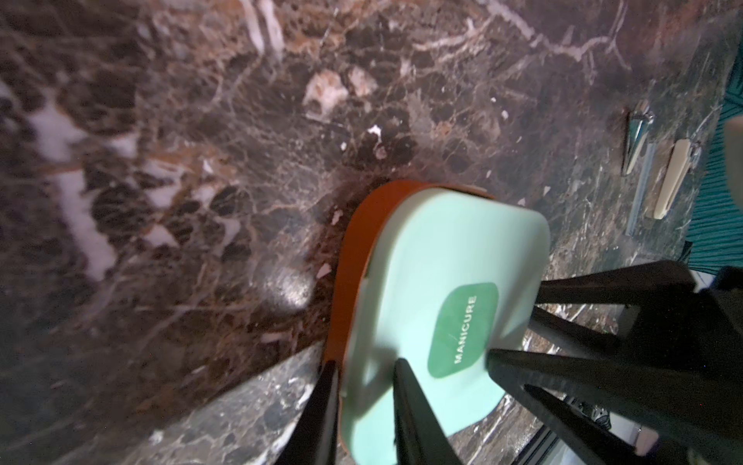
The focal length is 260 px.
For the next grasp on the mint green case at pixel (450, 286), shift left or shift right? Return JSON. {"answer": "right"}
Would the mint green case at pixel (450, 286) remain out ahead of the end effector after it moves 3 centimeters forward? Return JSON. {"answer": false}
